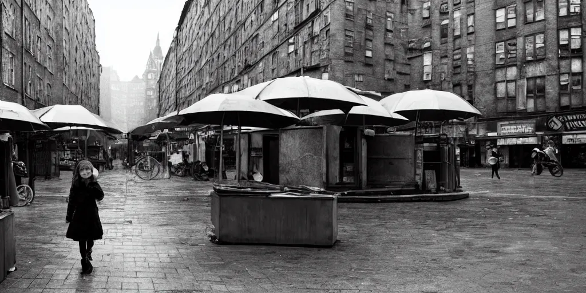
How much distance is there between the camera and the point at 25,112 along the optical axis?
37.2 feet

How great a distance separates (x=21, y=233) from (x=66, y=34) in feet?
163

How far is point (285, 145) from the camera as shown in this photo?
46.2ft

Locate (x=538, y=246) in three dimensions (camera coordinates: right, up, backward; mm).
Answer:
(3304, -1353, -7027)

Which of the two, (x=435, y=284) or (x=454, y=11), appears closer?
(x=435, y=284)

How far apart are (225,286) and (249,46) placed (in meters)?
51.4

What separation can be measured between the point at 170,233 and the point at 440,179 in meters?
9.09

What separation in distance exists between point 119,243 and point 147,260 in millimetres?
1273

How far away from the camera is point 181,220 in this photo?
962 cm

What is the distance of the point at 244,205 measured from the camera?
22.9 ft

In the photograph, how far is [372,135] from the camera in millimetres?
13883

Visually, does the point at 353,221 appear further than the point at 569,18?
No

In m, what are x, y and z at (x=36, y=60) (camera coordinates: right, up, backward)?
(-17.18, 5.76, -34.91)

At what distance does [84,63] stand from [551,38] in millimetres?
60434

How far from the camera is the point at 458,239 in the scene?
771cm

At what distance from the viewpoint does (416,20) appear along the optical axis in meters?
46.3

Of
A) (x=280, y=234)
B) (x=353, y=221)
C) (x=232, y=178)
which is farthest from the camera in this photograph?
(x=232, y=178)

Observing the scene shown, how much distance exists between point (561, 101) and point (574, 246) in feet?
111

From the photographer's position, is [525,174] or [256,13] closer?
[525,174]

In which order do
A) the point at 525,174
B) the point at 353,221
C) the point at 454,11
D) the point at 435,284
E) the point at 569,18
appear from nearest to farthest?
the point at 435,284 → the point at 353,221 → the point at 525,174 → the point at 569,18 → the point at 454,11

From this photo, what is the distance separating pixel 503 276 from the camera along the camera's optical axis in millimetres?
5410

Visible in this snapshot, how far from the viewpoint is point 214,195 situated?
724cm

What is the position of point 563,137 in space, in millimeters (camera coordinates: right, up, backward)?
(18909, 660, -36469)
